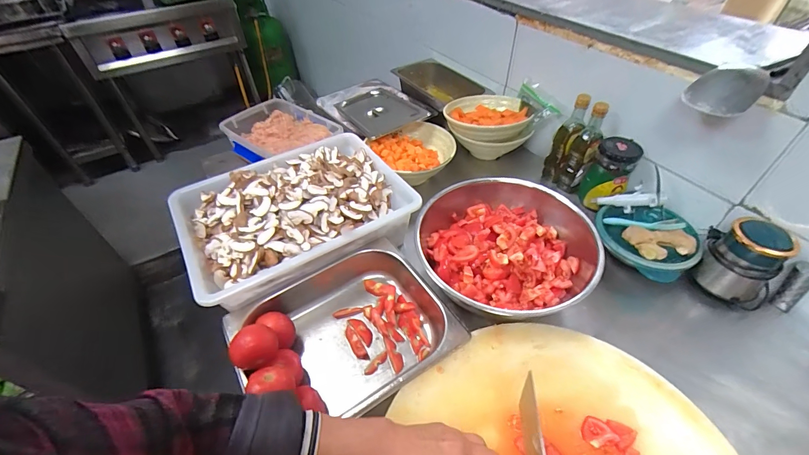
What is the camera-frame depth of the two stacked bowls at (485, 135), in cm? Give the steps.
Edge pixels: (443, 115), (532, 115)
Real span across the view ~ 23.7 cm
Apparent span = 532 - 443 = 89 px
Focal length ~ 360 px
Depth = focal length * real span / apparent span = 360 * 23.7 / 89 = 95.9 cm
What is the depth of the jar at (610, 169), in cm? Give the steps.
Edge pixels: (626, 137), (590, 210)
Real span across the view ~ 17.6 cm
Apparent span = sqrt((626 - 590)**2 + (210 - 137)**2) = 81 px
Depth = focal length * real span / apparent span = 360 * 17.6 / 81 = 78.2 cm
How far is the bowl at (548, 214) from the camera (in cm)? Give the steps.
Edge pixels: (416, 248), (604, 248)
Real span across the view ~ 34.3 cm
Apparent span = 604 - 416 = 188 px
Depth = focal length * real span / apparent span = 360 * 34.3 / 188 = 65.7 cm
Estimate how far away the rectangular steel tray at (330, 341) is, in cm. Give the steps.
Edge pixels: (222, 321), (468, 338)
Real span across the view ~ 41.6 cm
Apparent span = sqrt((468 - 222)**2 + (338 - 321)**2) = 247 px
Depth = focal length * real span / apparent span = 360 * 41.6 / 247 = 60.6 cm
